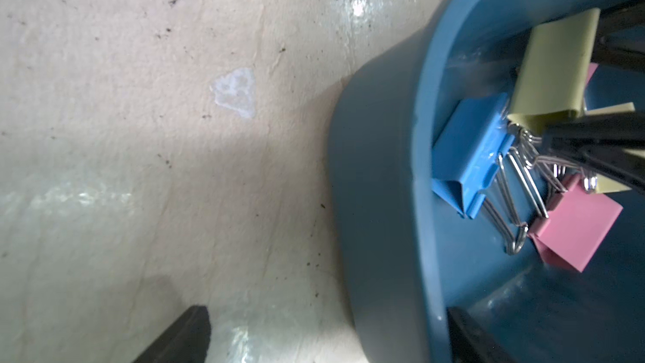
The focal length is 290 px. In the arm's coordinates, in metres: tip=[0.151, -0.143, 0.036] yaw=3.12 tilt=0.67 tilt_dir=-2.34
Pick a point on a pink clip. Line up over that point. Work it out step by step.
Pink clip: at (578, 229)
Spot straight below the gripper: (306, 292)
Offset right in the picture ~ 0.163 m
Offset up in the picture ~ 0.012 m
Picture right, in the arm's axes = (cos(yaw), sin(yaw)) = (cos(3.12), sin(3.12)) = (-1.000, 0.022)
Picture up, in the arm's axes = (-sin(yaw), cos(yaw)) = (-0.022, -1.000)
Move = offset right * picture right + offset up * picture up = 0.163 * (-1.000, 0.022) + 0.012 * (-0.022, -1.000) = (-0.163, -0.008) m
Goal = tip + move = (0.151, -0.143) + (-0.163, -0.008) = (-0.012, -0.151) m
Distance to move = sqrt((-0.163)**2 + (-0.008)**2) = 0.163 m
Lined up before the move (within 0.02 m)? 0.163 >= 0.02, so no
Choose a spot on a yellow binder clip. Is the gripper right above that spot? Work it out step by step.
Yellow binder clip: at (554, 71)
Spot straight below the gripper: (306, 292)
Offset right in the picture ~ 0.089 m
Offset up in the picture ~ 0.084 m
Picture right, in the arm's axes = (cos(yaw), sin(yaw)) = (cos(3.12), sin(3.12)) = (-1.000, 0.022)
Picture up, in the arm's axes = (-sin(yaw), cos(yaw)) = (-0.022, -1.000)
Move = offset right * picture right + offset up * picture up = 0.089 * (-1.000, 0.022) + 0.084 * (-0.022, -1.000) = (-0.091, -0.082) m
Goal = tip + move = (0.151, -0.143) + (-0.091, -0.082) = (0.060, -0.225) m
Distance to move = sqrt((-0.091)**2 + (-0.082)**2) = 0.122 m
Lined up (within 0.02 m)? 0.122 >= 0.02, so no
